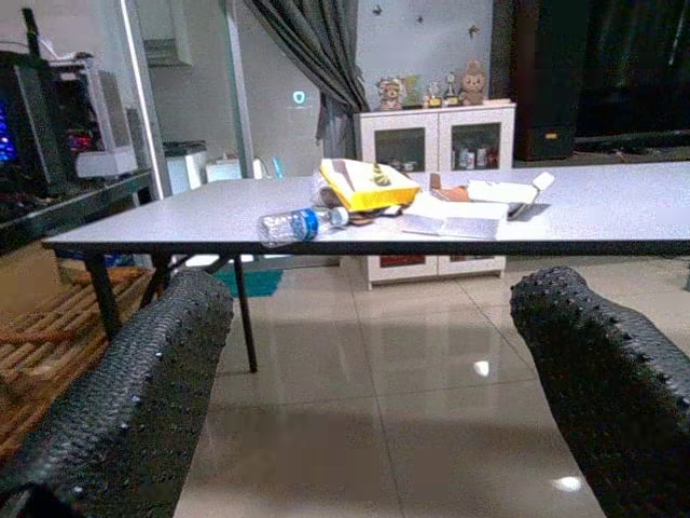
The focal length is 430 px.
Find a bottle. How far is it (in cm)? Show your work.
Position in the image: (298, 226)
Opposite edges: (300, 209), (306, 241)
Span in the image = √((306 − 300)² + (241 − 209)²) = 33 px
Physical span ≈ 4.8 cm
Depth = focal length × physical span / span in the image = 430 × 4.8 / 33 = 62.5 cm
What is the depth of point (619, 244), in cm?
56.2
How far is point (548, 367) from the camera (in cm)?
8.7
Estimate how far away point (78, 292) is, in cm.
115.8
